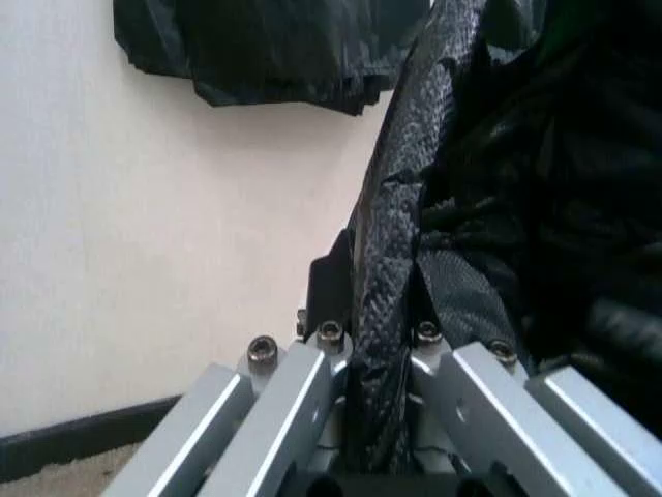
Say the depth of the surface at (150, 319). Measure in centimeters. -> Approx. 46.1 centimeters
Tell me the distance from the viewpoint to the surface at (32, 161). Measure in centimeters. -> Approx. 35.6 centimeters
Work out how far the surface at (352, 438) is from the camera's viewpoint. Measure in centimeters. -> Approx. 9.2 centimeters
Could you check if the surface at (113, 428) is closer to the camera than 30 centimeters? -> No
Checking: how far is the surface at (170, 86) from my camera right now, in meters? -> Approx. 0.387 meters
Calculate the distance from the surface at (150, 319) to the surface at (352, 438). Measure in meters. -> Approx. 0.452 meters
